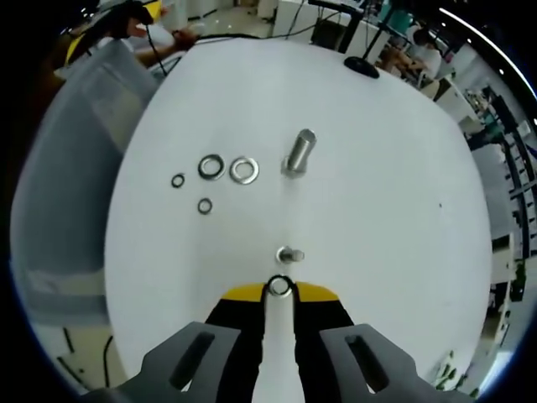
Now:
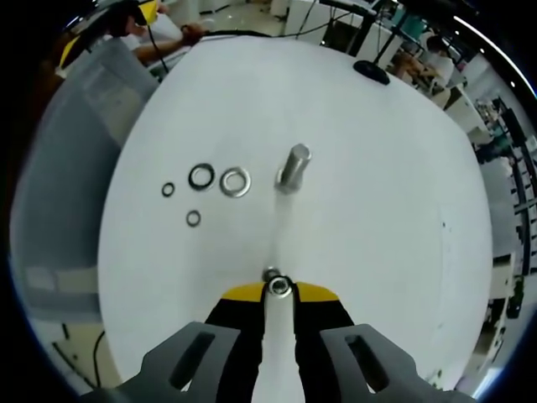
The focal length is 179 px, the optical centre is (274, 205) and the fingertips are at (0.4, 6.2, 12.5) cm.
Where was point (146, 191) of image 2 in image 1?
[155, 185]
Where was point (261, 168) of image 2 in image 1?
[267, 155]
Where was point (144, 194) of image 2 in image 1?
[153, 188]
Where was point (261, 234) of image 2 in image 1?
[270, 221]
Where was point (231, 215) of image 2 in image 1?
[240, 202]
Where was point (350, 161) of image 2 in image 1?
[348, 148]
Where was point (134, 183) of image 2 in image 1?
[141, 178]
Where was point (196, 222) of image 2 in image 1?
[207, 210]
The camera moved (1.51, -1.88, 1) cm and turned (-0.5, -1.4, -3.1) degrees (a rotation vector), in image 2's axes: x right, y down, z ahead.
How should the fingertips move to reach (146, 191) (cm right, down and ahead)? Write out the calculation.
In image 1: (155, 185)
Lens distortion: too large to triangulate
Depth by eye ≈ 18.1 cm
Right of the camera ≈ -15.9 cm
Down from the camera ≈ -1.7 cm
From the fingertips = (right, down, depth) - fingertips = (-15.9, -1.7, 18.1) - (0.4, 6.2, 12.5) = (-16.3, -7.9, 5.6) cm
Is that point where the fingertips would close? no
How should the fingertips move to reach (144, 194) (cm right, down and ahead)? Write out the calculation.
In image 1: (153, 188)
Lens distortion: too large to triangulate
Depth by eye ≈ 18.0 cm
Right of the camera ≈ -16.2 cm
Down from the camera ≈ -1.4 cm
From the fingertips = (right, down, depth) - fingertips = (-16.2, -1.4, 18.0) - (0.4, 6.2, 12.5) = (-16.6, -7.6, 5.5) cm
Is that point where the fingertips would close? no
